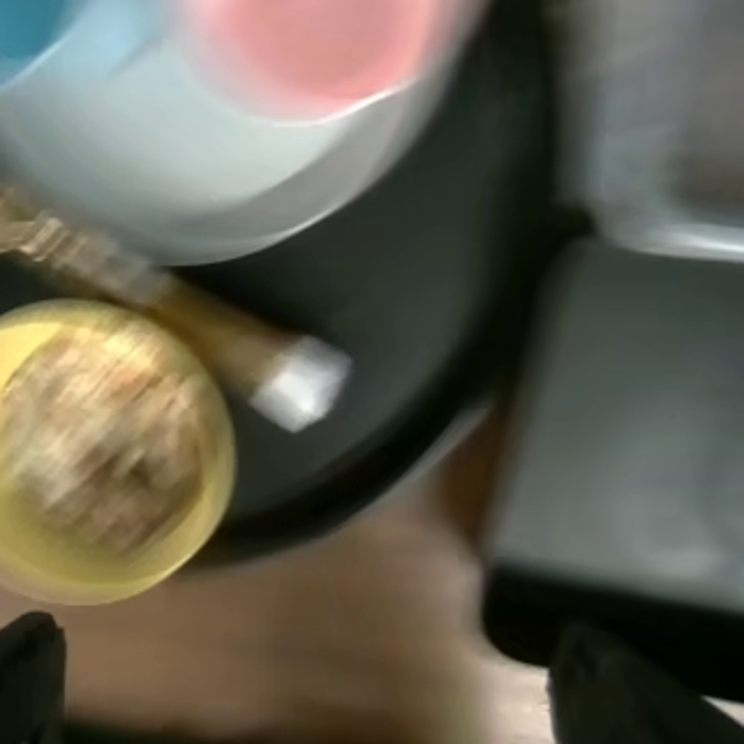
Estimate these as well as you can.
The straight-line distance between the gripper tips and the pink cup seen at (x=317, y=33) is 17.9cm.
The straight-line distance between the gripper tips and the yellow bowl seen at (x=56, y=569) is 25.6cm.
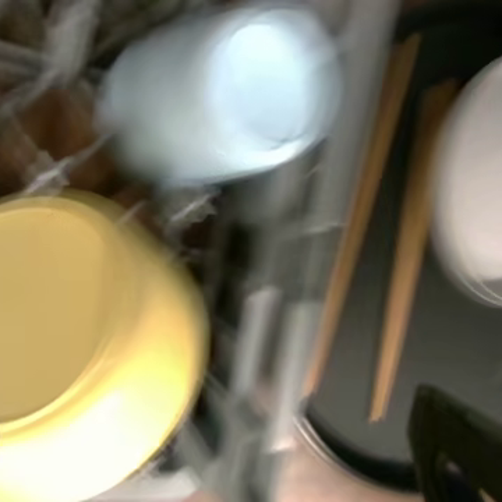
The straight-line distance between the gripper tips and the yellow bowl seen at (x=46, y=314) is 7.6cm.
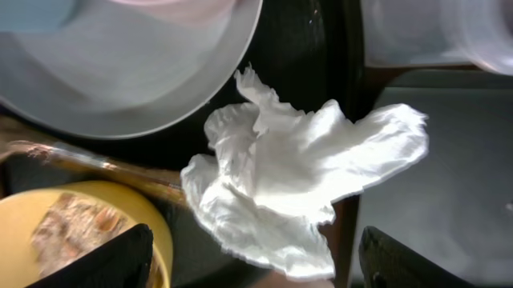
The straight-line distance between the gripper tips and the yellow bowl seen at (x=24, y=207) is 15.1cm.
